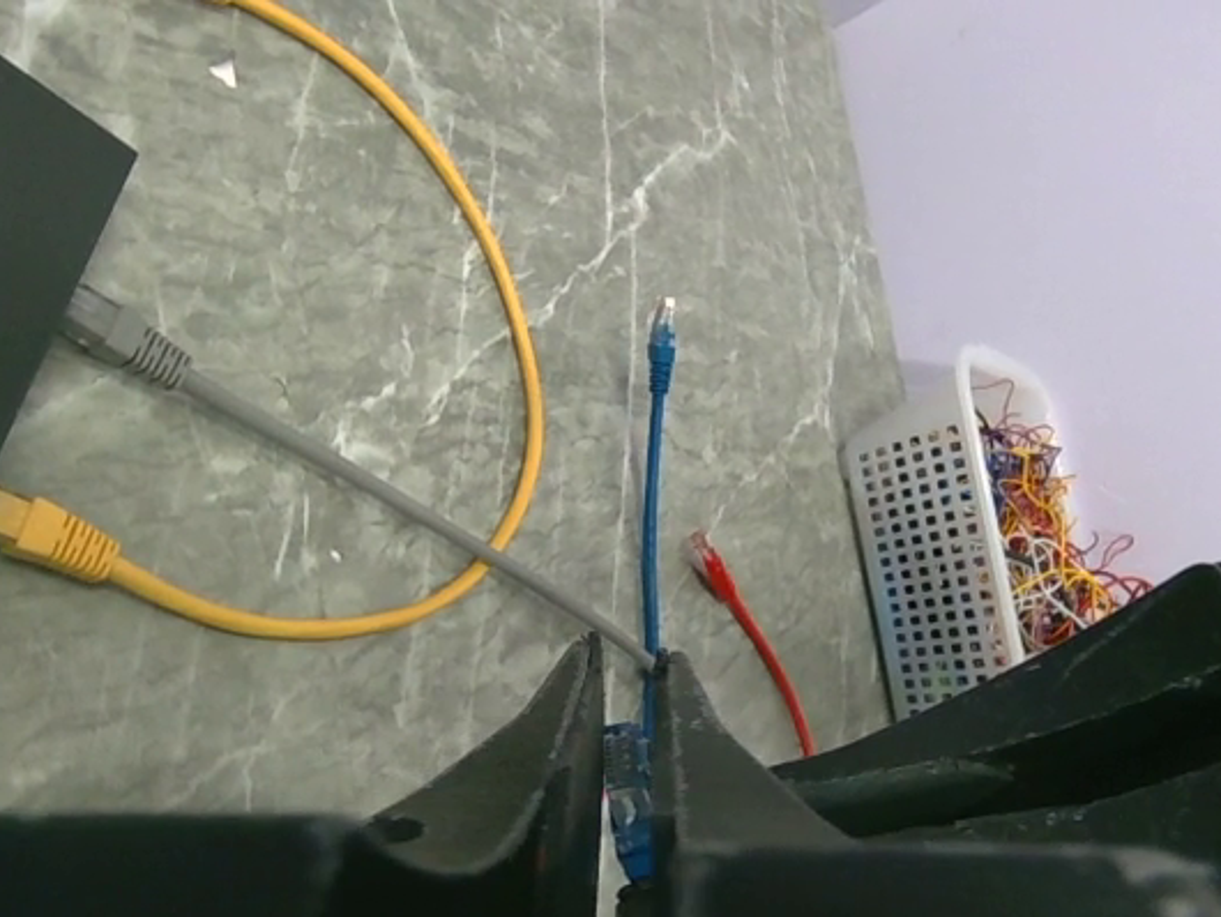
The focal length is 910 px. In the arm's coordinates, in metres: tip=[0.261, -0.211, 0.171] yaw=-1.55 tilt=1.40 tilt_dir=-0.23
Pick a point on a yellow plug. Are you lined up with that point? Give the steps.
Yellow plug: at (38, 531)
Where the gripper would land if lowered vertically: (158, 754)
Offset right in the picture: about -0.046 m
Offset up in the picture: about 0.043 m
Picture right, in the arm's axes = (cos(yaw), sin(yaw)) = (cos(-1.55), sin(-1.55)) = (0.021, -1.000)
Picture up, in the arm's axes = (-sin(yaw), cos(yaw)) = (1.000, 0.021)
Move = offset right * picture right + offset up * picture up = -0.046 * (0.021, -1.000) + 0.043 * (1.000, 0.021) = (0.042, 0.047) m
New position = tip + move = (0.261, -0.211) + (0.042, 0.047) = (0.303, -0.164) m
Distance to move = sqrt(0.042^2 + 0.047^2) = 0.063 m
Lined up (within 0.02 m)? 0.063 >= 0.02, so no
